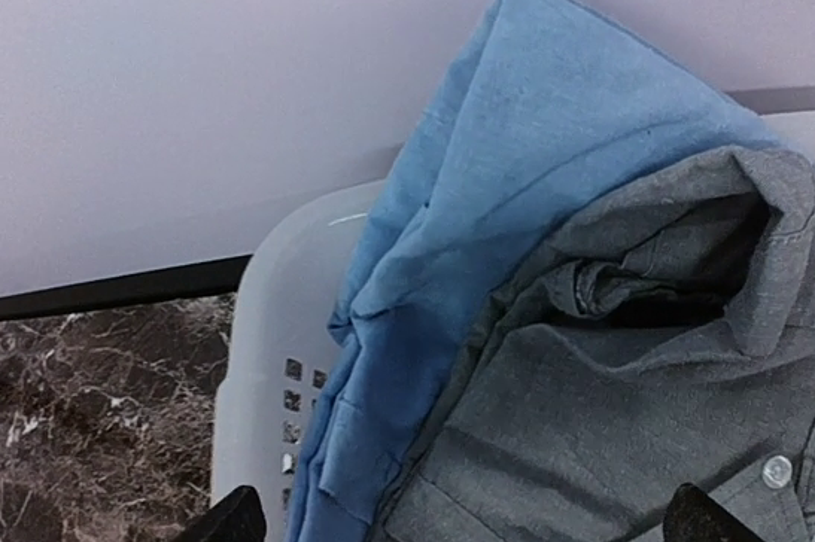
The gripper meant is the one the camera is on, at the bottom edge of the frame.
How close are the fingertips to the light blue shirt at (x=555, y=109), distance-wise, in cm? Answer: 9.7 centimeters.
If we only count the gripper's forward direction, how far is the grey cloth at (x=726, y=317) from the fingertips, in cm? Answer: 4.1 centimeters.
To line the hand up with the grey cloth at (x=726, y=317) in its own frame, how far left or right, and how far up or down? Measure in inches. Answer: 2.7 inches right, 0.8 inches up.
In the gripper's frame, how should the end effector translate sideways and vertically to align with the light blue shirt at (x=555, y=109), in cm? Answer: 2.2 centimeters right, 6.8 centimeters up.
